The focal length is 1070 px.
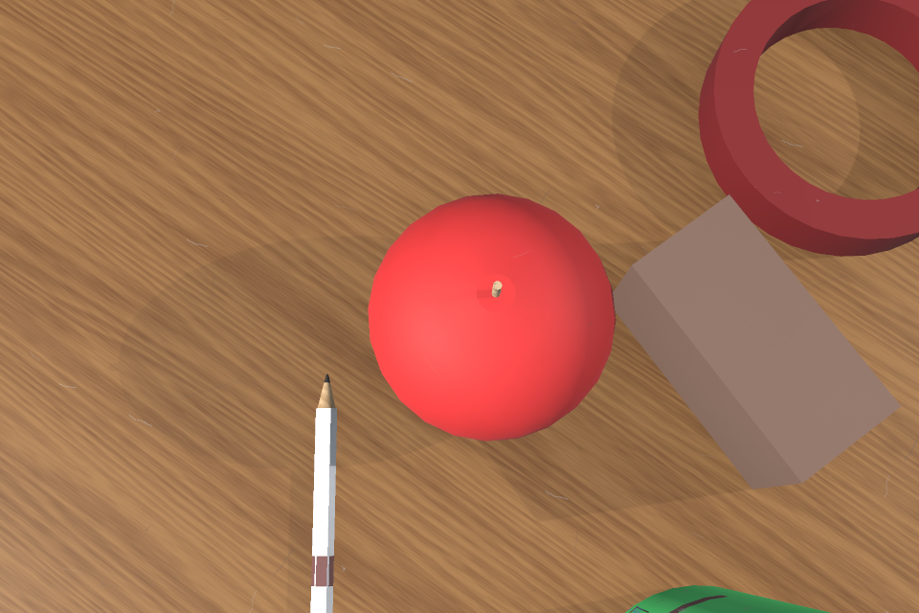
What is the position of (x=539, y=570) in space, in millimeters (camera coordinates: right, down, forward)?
(27, 90, 365)

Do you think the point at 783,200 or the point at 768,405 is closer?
the point at 768,405

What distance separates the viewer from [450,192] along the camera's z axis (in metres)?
0.392

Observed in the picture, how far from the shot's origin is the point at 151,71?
0.400 metres

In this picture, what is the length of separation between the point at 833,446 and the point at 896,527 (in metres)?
0.071

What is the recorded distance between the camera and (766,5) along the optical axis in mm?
382

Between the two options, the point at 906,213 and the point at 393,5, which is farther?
the point at 393,5

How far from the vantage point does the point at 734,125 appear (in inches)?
14.66

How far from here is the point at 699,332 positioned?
327mm

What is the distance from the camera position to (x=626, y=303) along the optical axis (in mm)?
363

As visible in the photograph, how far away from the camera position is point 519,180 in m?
0.393

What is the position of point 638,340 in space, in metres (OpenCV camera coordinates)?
(0.064, 0.012, 0.379)

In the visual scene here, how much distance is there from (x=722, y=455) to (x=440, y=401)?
0.374ft

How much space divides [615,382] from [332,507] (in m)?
0.108

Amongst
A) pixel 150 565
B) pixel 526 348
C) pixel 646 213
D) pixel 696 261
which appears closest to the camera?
pixel 526 348

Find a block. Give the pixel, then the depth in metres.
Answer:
[750,350], 0.326 metres

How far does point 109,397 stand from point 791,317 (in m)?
0.232

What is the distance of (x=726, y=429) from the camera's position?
1.159ft
